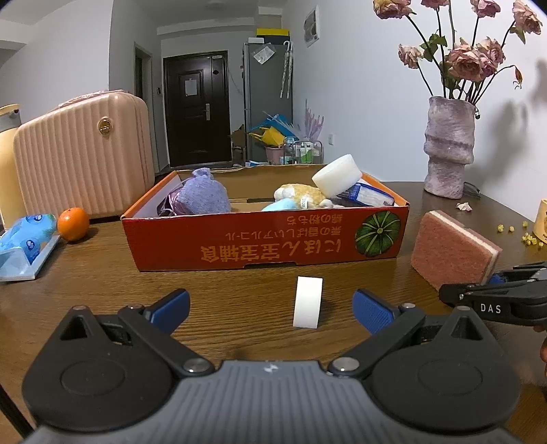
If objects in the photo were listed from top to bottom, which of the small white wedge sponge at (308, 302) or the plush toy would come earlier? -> The plush toy.
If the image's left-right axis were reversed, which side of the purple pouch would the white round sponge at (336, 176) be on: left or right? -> Left.
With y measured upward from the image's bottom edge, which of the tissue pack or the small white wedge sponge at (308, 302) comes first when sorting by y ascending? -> The small white wedge sponge.
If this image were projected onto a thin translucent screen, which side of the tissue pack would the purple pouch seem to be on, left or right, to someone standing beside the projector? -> Left.
